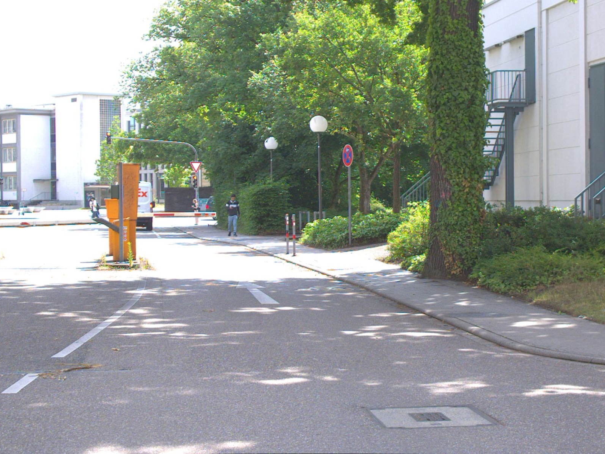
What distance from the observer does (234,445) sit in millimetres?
7741

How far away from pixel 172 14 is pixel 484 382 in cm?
6468

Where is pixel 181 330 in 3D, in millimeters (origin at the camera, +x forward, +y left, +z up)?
(13991, 1302, -1109)

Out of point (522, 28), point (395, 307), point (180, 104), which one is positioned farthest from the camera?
point (180, 104)

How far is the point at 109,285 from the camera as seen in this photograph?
20.4m

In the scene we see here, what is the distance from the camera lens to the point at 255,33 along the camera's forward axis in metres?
57.7

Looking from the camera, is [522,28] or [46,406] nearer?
[46,406]

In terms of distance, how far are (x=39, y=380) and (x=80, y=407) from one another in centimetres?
142

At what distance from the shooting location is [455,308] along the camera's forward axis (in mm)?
16531

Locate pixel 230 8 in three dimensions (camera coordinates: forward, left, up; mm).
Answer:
(57832, 3234, 9670)

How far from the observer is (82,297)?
1809 centimetres

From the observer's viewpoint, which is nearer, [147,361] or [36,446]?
[36,446]

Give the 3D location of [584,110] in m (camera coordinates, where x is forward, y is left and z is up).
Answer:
(36.85, -8.02, 3.30)

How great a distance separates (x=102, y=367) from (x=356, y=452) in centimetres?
395

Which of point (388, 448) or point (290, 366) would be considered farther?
point (290, 366)

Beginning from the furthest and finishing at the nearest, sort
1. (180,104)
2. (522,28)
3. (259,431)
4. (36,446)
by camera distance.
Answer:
(180,104) > (522,28) > (259,431) > (36,446)

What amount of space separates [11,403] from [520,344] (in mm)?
5593

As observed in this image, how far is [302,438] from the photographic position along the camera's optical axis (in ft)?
26.2

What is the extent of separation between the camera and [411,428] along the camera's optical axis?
8.44 metres

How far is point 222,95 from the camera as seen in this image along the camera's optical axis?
59941 mm

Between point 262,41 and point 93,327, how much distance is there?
45.5m

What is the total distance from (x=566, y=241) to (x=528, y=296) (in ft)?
9.70

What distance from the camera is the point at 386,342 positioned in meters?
13.1
